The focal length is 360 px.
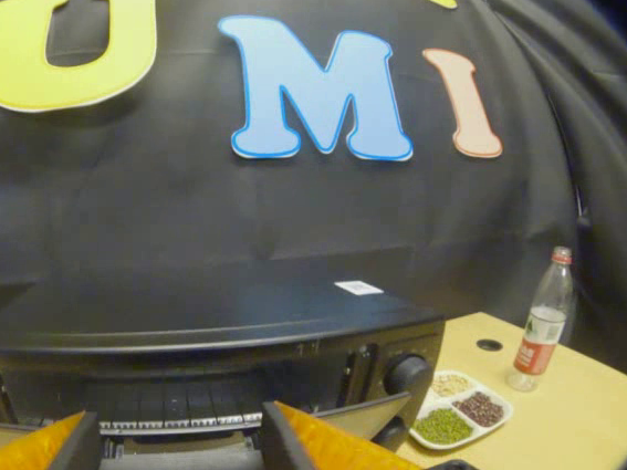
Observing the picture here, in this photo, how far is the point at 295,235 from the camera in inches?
22.43

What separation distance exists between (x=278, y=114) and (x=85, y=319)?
47.3cm

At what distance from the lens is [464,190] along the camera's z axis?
2.446 feet

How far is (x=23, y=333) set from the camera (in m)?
0.158

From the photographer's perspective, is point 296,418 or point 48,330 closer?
point 296,418

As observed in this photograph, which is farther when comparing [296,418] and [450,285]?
[450,285]

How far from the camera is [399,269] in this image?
66.2cm

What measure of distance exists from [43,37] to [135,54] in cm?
17.6

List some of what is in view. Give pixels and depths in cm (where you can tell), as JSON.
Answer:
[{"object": "table", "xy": [576, 450]}, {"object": "electric oven", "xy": [197, 341], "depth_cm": 18.3}, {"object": "bottle", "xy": [544, 324]}, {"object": "divided dish", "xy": [462, 413]}]

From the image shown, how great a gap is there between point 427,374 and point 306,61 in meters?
0.585

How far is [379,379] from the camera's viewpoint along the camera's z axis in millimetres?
238

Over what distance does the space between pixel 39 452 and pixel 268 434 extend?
92mm

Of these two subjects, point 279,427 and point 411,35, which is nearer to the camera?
point 279,427

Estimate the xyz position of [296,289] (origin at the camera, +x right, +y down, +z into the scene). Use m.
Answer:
(-0.014, 0.054, 0.316)

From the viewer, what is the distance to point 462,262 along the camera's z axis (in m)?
0.745

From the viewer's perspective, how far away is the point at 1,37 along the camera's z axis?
1.112ft

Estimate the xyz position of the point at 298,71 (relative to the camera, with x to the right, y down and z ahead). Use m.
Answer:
(-0.001, -0.327, 0.577)

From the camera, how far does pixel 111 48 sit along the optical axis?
429 mm
